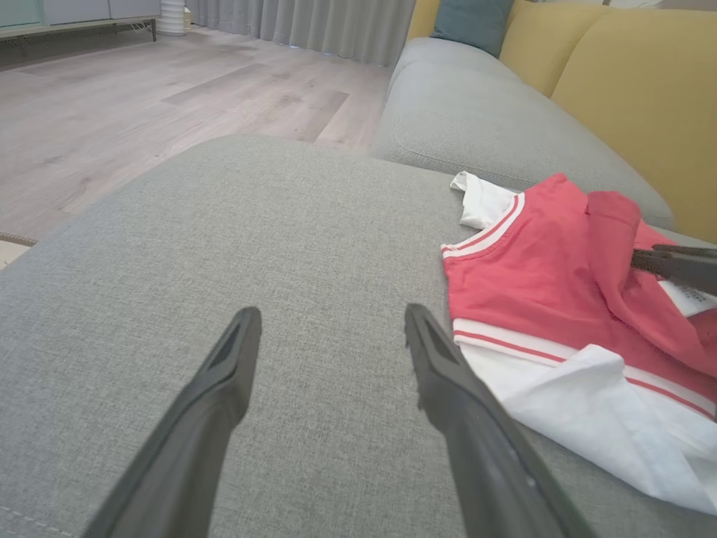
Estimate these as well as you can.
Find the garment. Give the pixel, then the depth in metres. (541, 276), 0.282 m
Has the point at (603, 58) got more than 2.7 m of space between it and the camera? no
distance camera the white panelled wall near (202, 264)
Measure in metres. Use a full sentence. I don't see the white panelled wall anywhere in the frame.
